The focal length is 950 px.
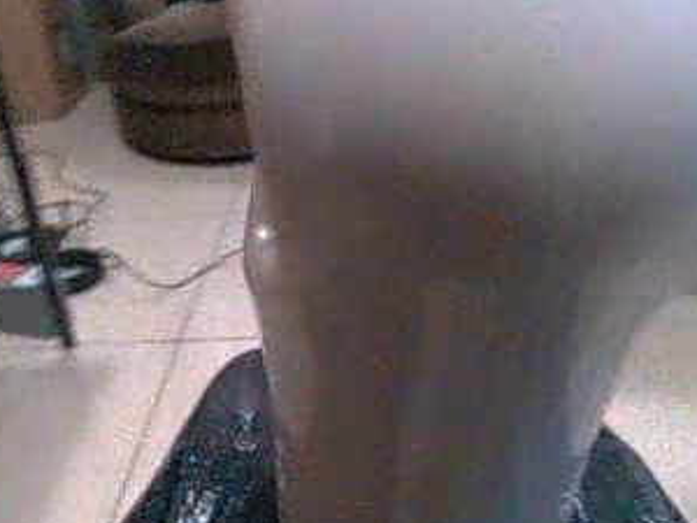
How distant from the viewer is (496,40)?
0.058m

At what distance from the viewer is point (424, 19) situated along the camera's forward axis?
2.30 inches

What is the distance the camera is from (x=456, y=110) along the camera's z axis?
0.193 ft

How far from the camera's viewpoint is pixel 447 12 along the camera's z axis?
58mm

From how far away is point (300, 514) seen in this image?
6.0 cm

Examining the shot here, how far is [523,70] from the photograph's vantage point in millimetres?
58

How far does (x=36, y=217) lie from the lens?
1.394 metres

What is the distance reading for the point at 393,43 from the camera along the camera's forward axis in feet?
0.194
